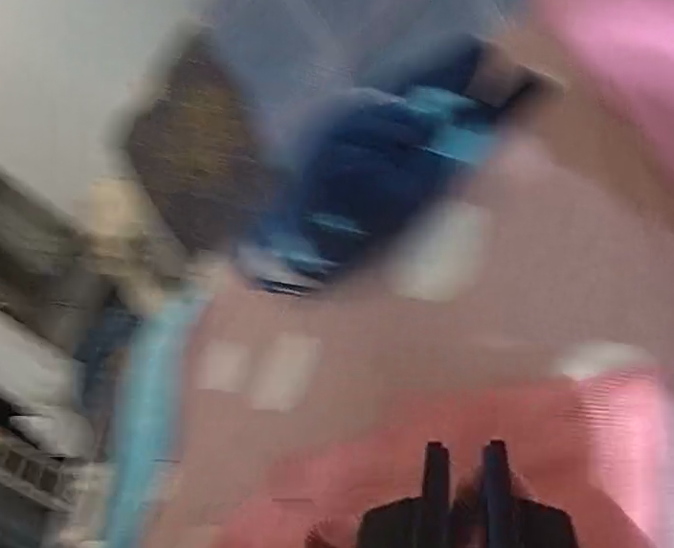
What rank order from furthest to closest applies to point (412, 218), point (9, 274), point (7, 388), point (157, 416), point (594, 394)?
point (9, 274) → point (7, 388) → point (157, 416) → point (412, 218) → point (594, 394)

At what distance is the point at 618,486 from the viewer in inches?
6.10

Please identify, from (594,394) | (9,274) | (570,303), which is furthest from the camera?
(9,274)

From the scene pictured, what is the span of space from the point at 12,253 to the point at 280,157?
344.5 centimetres

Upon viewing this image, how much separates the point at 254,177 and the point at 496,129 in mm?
892

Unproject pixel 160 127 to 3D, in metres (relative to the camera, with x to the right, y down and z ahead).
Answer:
(-0.442, -0.355, 1.374)

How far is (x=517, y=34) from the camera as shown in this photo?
0.601m

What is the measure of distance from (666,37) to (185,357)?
80.2cm

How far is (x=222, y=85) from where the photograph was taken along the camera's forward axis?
1.234m

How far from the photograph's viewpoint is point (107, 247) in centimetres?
154.8

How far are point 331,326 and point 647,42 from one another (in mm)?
324

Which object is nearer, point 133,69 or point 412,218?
point 412,218

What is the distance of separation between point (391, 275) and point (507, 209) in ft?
0.376

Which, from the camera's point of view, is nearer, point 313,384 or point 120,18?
point 313,384

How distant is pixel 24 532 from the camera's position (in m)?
3.745

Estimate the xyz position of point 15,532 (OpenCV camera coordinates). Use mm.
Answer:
(-2569, 1865, 3722)

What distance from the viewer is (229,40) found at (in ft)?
3.899

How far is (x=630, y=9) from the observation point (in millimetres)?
197

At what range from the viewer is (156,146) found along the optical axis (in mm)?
1394

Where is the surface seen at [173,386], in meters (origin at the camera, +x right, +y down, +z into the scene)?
(-0.252, 0.165, 0.861)

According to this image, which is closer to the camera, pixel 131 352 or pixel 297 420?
pixel 297 420

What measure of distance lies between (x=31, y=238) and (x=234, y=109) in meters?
3.313

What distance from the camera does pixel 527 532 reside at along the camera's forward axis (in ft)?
0.284
